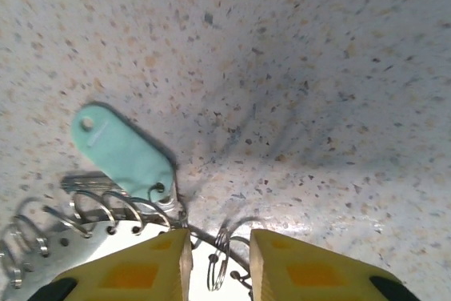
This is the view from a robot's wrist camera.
How long is the pale teal tag at (122, 150) please?
about 50mm
Along the viewing direction, how far away is the pale teal tag at (122, 150)?
about 126mm
